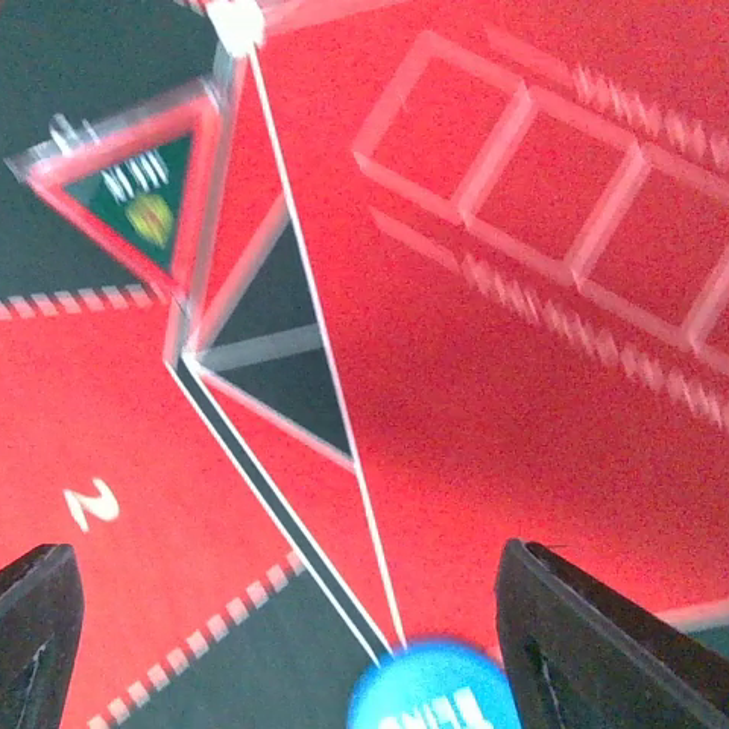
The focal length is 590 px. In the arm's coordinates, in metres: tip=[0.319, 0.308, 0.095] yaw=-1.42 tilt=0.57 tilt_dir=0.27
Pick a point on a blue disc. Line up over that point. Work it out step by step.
Blue disc: at (441, 684)
Where the gripper would land: (308, 517)
Error right in the image ≈ 0.038 m
Error up in the image ≈ -0.045 m
Image right, in the arm's axes = (cos(yaw), sin(yaw)) = (cos(-1.42), sin(-1.42)) = (0.150, -0.989)
Image up, in the arm's axes = (-sin(yaw), cos(yaw)) = (0.989, 0.150)
Move = error right × image right + error up × image up = 0.038 × (0.150, -0.989) + (-0.045) × (0.989, 0.150) = (-0.039, -0.044) m
Target = tip + move = (0.319, 0.308) + (-0.039, -0.044) = (0.280, 0.264) m
Length of the move = √((-0.039)² + (-0.044)²) = 0.059 m
Already lined up (within 0.02 m)? 0.059 ≥ 0.02, so no
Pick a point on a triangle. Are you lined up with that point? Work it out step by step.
Triangle: at (131, 186)
Where the gripper would land: (308, 517)
Error right in the image ≈ -0.054 m
Error up in the image ≈ 0.101 m
Image right, in the arm's axes = (cos(yaw), sin(yaw)) = (cos(-1.42), sin(-1.42)) = (0.150, -0.989)
Image up, in the arm's axes = (-sin(yaw), cos(yaw)) = (0.989, 0.150)
Move = error right × image right + error up × image up = -0.054 × (0.150, -0.989) + 0.101 × (0.989, 0.150) = (0.092, 0.069) m
Target = tip + move = (0.319, 0.308) + (0.092, 0.069) = (0.411, 0.377) m
Length of the move = √(0.092² + 0.069²) = 0.115 m
Lined up (within 0.02 m)? 0.115 ≥ 0.02, so no
